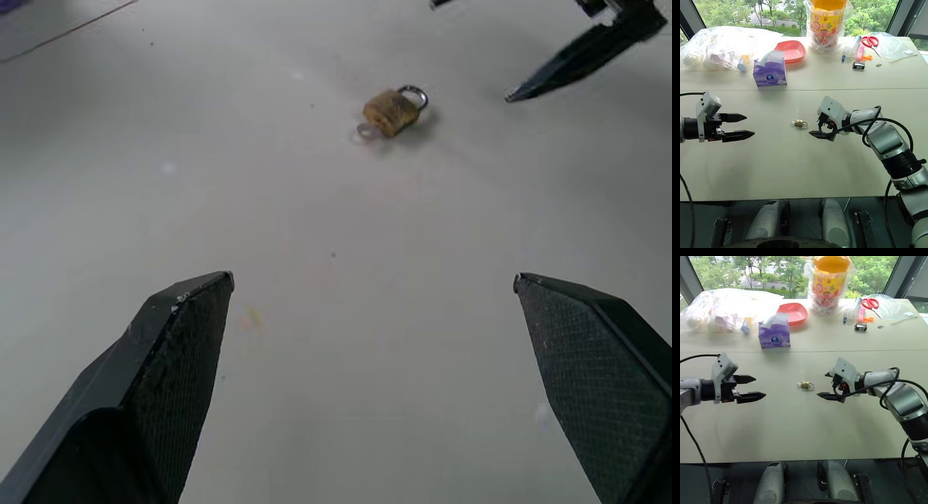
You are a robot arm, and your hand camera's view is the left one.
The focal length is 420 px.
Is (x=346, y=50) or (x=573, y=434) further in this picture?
(x=346, y=50)

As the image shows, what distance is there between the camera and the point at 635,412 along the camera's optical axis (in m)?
0.062

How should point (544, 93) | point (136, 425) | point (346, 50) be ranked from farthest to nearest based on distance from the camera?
point (346, 50) → point (544, 93) → point (136, 425)

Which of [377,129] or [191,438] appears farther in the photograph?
[377,129]

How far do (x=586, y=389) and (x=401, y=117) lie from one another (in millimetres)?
187

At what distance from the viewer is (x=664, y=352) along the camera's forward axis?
0.209 feet

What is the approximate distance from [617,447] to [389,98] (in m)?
0.209

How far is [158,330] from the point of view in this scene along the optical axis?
0.067 m

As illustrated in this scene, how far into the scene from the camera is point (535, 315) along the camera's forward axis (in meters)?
0.094

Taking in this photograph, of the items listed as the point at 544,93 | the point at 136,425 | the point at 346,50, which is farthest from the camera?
the point at 346,50

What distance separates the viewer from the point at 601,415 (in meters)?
0.069

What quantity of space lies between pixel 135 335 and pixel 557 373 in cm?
8.0

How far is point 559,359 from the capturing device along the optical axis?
82 millimetres

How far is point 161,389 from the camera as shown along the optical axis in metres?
0.064

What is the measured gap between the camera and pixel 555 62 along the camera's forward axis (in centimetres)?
20.2

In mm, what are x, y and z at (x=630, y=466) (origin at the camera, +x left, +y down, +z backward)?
(-45, 32, -62)

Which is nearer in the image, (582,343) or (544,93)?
(582,343)

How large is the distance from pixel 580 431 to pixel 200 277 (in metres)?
0.083

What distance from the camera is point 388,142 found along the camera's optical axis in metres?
0.228

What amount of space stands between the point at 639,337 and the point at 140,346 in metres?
0.080

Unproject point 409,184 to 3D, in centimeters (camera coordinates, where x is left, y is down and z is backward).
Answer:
(-3.9, -3.6, -21.6)

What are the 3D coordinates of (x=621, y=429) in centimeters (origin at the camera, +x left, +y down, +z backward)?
(-4.5, 2.8, -6.4)
